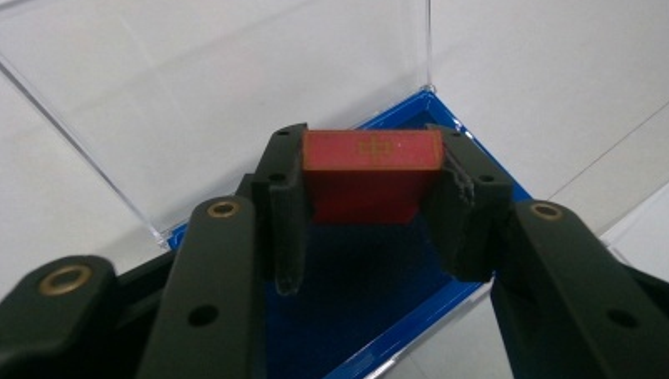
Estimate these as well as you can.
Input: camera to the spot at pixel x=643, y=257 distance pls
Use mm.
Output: 151 millimeters.
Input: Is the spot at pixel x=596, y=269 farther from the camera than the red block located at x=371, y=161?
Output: No.
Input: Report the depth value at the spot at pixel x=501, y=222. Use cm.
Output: 8.3 centimeters.
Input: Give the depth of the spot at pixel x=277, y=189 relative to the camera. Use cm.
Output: 8.0 centimeters.
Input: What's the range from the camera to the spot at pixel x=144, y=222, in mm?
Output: 157 millimeters.
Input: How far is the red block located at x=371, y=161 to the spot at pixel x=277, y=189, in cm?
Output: 2.9 centimeters.
